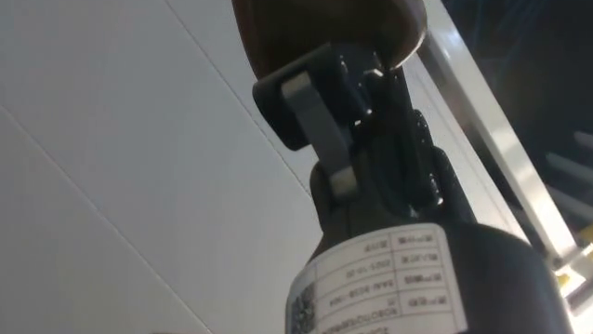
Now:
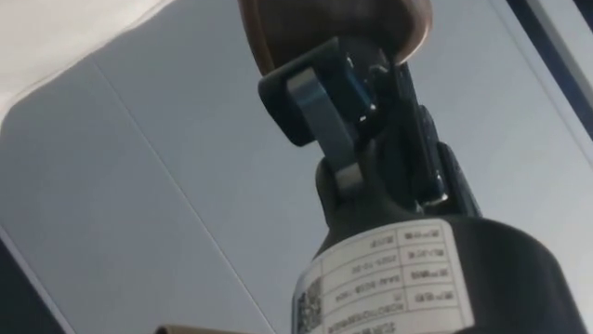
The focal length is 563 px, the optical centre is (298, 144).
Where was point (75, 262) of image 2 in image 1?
out of view
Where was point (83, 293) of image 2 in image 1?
out of view
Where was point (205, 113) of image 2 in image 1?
[41, 33]
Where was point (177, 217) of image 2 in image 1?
[24, 146]
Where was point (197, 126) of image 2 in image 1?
[33, 48]
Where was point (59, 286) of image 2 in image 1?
out of view
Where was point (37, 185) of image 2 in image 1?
out of view
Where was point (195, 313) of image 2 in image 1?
[57, 240]
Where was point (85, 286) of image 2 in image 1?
out of view
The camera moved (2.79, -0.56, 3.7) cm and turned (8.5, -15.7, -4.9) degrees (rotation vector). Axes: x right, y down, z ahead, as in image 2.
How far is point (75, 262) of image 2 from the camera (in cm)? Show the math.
Match in image 1: out of view, so can't triangulate
Estimated depth ≈ 117.9 cm
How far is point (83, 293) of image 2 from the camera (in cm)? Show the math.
Match in image 1: out of view, so can't triangulate
Estimated depth ≈ 119.4 cm
